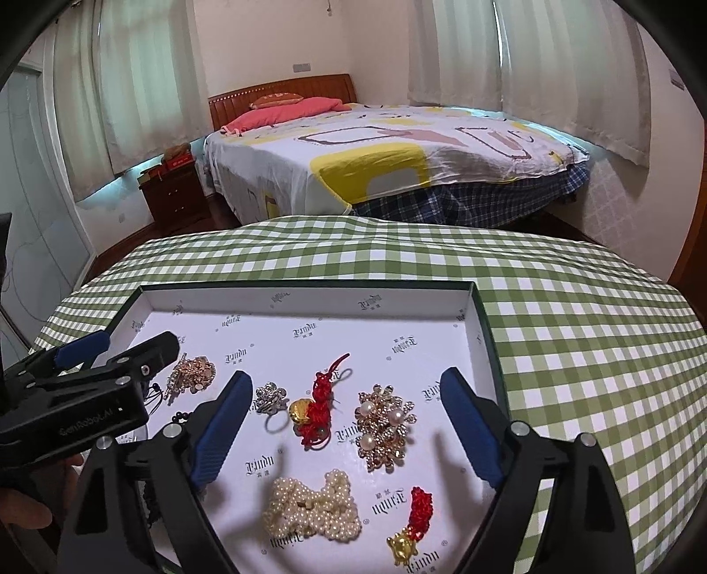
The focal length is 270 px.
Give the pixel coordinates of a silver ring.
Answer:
(270,397)

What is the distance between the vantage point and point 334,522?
0.312 ft

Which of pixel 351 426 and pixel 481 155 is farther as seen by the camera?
pixel 481 155

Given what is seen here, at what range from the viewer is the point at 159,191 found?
1494 millimetres

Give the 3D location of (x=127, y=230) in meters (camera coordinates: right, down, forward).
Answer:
(-1.899, -0.641, 1.751)

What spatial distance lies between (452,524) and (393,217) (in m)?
0.449

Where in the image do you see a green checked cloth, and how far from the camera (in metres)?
(574, 330), 0.172 metres

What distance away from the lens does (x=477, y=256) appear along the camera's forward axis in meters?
0.246

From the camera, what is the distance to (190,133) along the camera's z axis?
1.578m

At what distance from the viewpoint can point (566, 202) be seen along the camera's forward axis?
1015 mm

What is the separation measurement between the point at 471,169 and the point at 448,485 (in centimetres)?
58.5

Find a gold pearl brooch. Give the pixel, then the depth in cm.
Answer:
(384, 424), 13.4 cm

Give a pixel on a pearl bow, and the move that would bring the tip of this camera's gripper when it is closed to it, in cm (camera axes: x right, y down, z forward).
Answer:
(312, 508), offset (-1.7, 6.2, -2.7)

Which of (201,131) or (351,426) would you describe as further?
(201,131)

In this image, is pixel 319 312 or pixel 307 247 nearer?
pixel 319 312

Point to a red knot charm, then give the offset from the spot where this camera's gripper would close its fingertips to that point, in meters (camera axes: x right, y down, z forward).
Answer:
(315,406), offset (-0.018, 0.024, 0.022)

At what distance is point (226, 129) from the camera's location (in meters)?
1.558

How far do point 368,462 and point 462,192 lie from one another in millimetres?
547

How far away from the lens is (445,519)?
0.100 metres

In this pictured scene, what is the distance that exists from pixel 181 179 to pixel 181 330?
6.257 feet

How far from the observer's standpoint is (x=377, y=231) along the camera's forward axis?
347 millimetres

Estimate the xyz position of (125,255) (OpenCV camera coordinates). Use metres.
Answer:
(-1.769, -0.383, 1.635)
